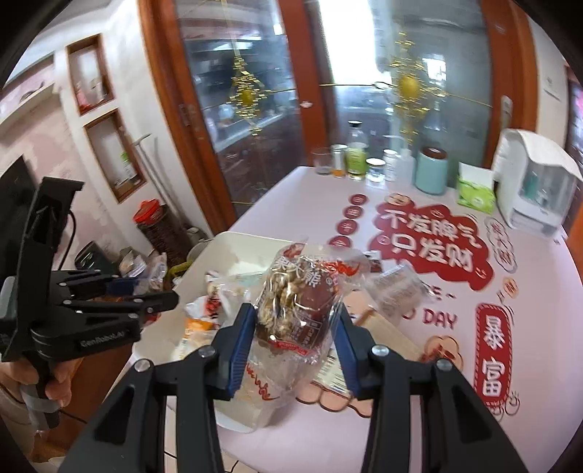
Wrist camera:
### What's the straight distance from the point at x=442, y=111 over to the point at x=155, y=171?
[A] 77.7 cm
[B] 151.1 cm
B

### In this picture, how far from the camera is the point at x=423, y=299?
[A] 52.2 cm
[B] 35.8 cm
B

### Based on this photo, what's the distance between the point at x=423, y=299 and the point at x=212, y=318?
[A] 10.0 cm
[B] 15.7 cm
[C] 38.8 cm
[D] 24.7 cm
C

